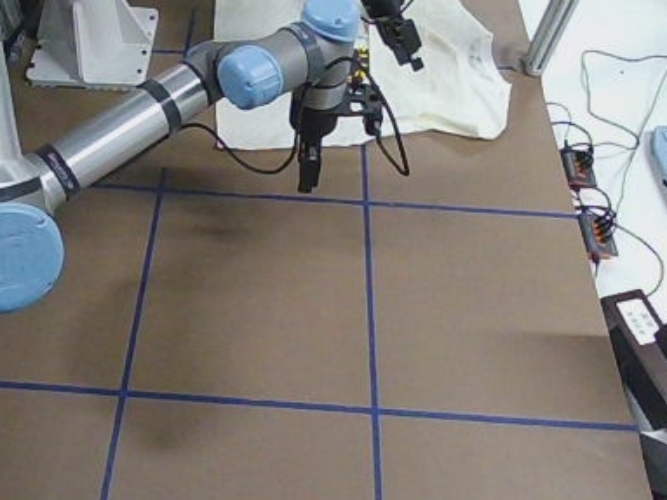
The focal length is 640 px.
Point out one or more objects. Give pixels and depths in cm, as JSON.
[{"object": "far small orange electronics box", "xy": [577, 162], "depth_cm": 138.0}]
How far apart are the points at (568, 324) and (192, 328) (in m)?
0.636
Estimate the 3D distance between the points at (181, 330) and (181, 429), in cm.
16.6
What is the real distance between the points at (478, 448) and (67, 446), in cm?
62.3
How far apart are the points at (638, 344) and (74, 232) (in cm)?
101.4
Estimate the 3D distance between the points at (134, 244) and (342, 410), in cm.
46.8
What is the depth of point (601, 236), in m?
1.277
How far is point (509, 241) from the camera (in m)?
1.189
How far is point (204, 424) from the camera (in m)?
0.995
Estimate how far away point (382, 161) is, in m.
1.291
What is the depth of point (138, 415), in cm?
100.2
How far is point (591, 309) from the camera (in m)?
1.112
